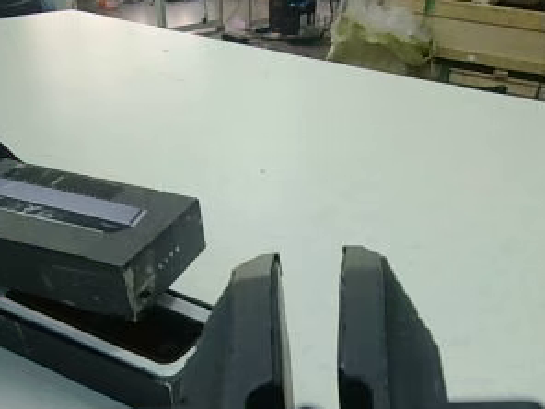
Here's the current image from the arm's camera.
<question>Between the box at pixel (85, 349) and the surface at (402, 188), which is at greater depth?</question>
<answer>surface at (402, 188)</answer>
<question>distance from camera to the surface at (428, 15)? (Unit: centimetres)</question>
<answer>274.5</answer>
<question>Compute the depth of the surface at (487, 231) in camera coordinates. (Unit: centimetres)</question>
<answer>34.2</answer>
